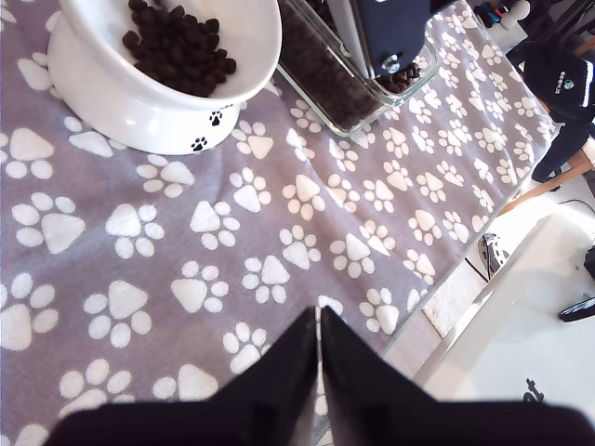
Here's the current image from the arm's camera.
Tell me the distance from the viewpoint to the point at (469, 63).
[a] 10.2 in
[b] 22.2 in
b
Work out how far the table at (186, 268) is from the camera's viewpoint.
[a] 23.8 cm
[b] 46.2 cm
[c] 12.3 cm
a
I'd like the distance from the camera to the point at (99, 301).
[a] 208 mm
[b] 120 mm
a
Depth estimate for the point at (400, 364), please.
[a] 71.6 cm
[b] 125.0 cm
b
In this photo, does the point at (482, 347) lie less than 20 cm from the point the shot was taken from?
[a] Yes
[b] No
b
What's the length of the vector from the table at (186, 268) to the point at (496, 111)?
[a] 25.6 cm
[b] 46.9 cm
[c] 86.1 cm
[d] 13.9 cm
b
